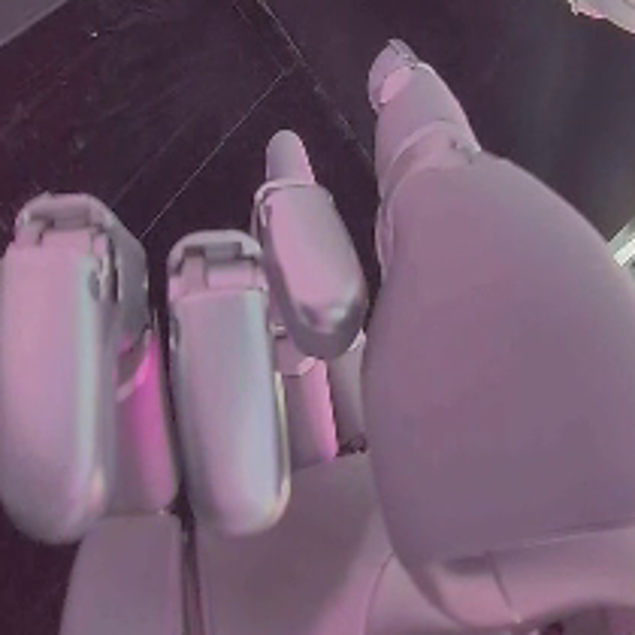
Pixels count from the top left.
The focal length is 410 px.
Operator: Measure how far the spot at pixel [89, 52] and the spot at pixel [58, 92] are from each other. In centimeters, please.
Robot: 7.7
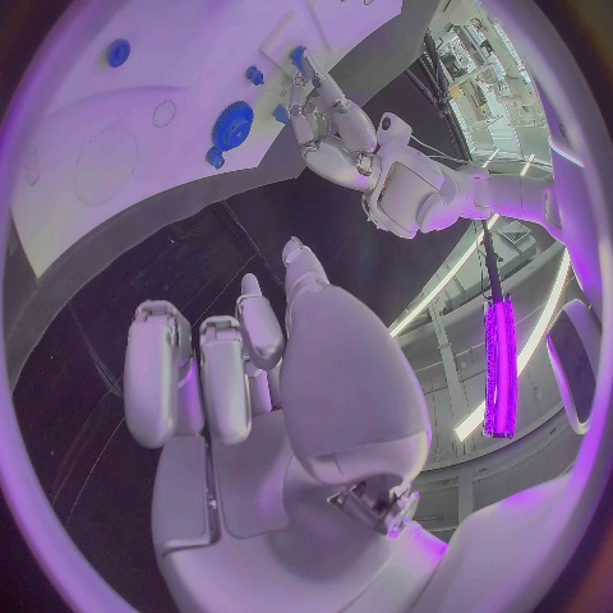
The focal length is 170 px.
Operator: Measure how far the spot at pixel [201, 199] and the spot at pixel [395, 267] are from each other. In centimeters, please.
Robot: 121.0
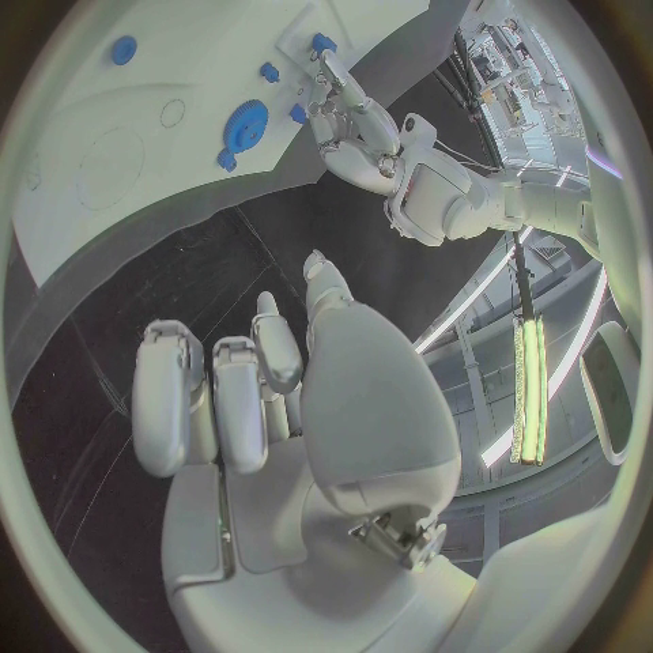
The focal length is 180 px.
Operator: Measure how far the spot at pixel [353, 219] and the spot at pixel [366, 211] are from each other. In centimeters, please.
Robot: 8.3
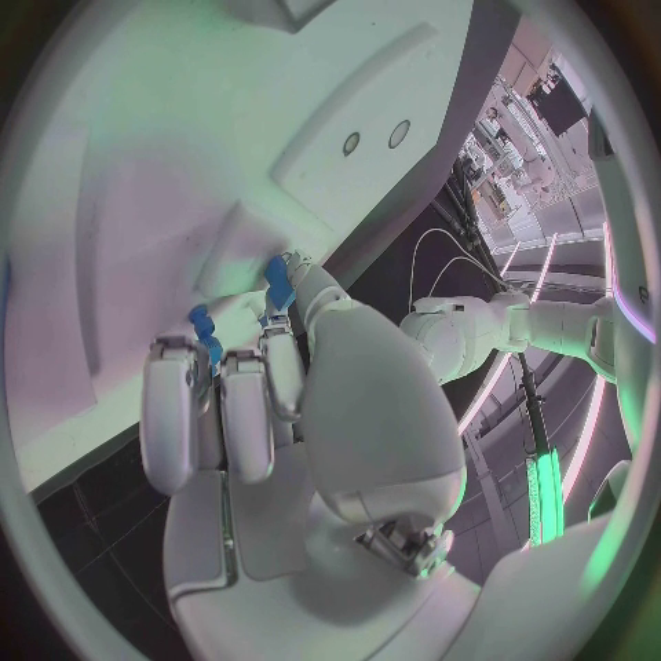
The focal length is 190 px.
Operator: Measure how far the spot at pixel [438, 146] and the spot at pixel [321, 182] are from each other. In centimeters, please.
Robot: 21.9
